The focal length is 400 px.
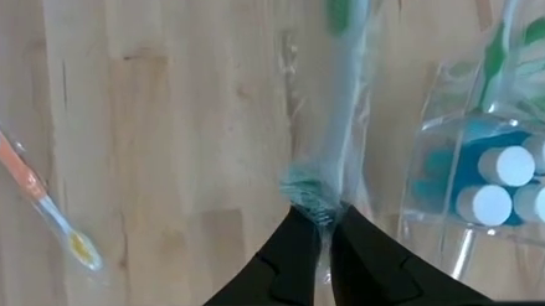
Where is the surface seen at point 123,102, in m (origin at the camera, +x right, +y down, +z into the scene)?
(-0.112, -0.038, 0.310)

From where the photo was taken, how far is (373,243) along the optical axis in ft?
0.266

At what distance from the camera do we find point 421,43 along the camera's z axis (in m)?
0.318

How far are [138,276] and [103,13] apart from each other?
7.94 inches

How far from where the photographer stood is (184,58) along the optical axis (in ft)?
1.029

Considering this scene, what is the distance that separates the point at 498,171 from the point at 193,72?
8.69 inches

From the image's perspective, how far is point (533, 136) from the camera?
0.733 feet

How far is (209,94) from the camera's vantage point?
31.2cm

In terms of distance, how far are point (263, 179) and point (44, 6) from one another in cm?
21.3

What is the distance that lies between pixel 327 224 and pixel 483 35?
0.297 m

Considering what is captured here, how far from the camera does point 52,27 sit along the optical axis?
313 mm

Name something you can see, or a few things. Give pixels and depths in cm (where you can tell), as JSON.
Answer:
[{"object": "orange toothbrush", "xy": [20, 172], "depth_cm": 30.3}, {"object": "toothbrushing station", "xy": [490, 205], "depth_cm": 21.4}, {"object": "green toothbrush", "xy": [339, 84]}]

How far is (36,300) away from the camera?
298 mm

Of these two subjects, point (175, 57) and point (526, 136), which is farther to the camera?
point (175, 57)

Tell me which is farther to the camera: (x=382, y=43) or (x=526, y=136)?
(x=382, y=43)

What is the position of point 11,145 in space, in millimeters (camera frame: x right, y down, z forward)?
(-193, -5, 305)

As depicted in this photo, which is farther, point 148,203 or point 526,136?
point 148,203

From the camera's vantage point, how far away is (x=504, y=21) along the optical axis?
19.1 cm
